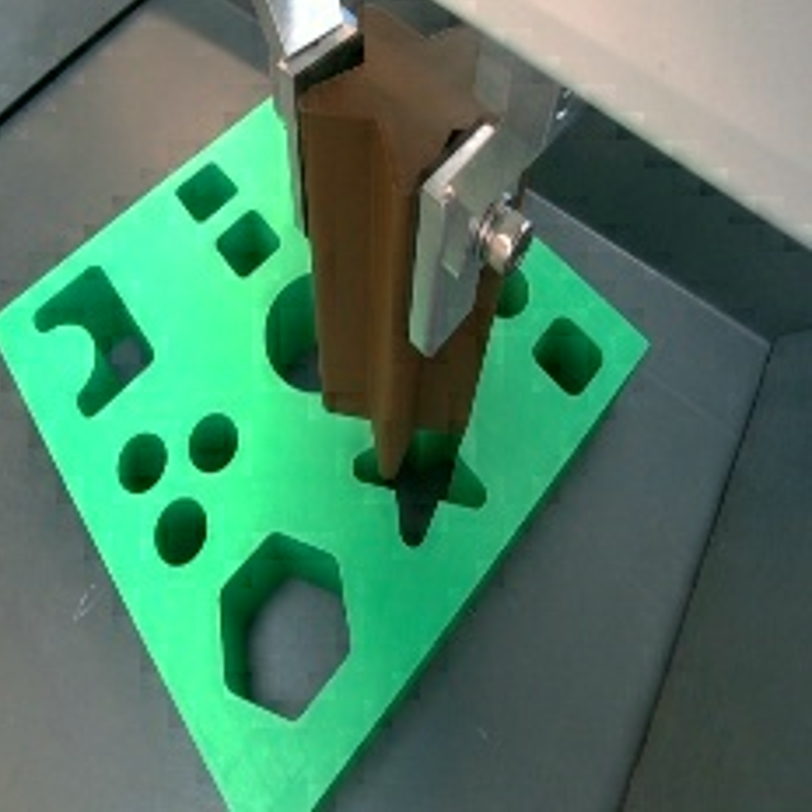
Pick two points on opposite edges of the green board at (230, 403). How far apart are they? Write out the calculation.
Real size ~ 23.6 cm
Endpoints: (56, 268), (471, 591)
Size in the image = sqrt((471 - 56)**2 + (591 - 268)**2) = 526 px
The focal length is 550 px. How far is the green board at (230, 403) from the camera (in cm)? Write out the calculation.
Distance from the camera = focal length * real size / size in the image = 550 * 23.6 / 526 = 24.7 cm
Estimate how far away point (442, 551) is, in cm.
22.0
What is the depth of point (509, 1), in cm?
7.5
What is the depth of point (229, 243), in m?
0.296
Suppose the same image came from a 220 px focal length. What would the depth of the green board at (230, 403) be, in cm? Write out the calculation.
Distance from the camera = focal length * real size / size in the image = 220 * 23.6 / 526 = 9.9 cm
